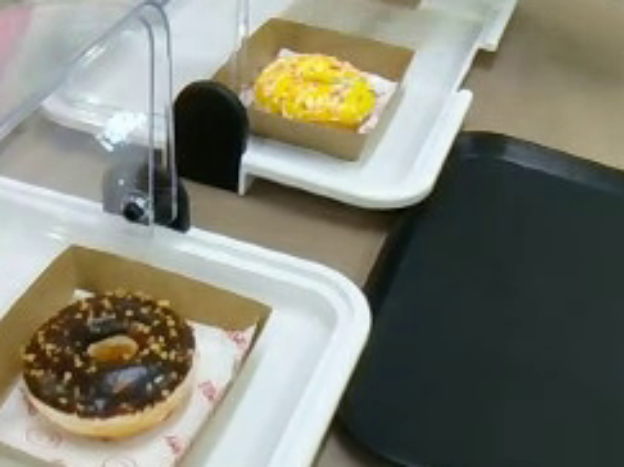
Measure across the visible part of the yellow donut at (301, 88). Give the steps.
True size ≈ 8.8 cm
Opposite edges: (258, 80), (373, 96)
Size in pixels = sqrt((373 - 258)^2 + (96 - 80)^2) = 116 px
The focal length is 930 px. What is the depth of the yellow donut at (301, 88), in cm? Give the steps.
Distance from the camera = focal length * true size / size in pixels = 930 * 8.8 / 116 = 70.6 cm
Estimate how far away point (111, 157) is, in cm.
57.1
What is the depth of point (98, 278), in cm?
54.5
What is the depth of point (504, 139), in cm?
71.0
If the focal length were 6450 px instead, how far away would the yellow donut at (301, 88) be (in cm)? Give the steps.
Distance from the camera = focal length * true size / size in pixels = 6450 * 8.8 / 116 = 489.3 cm
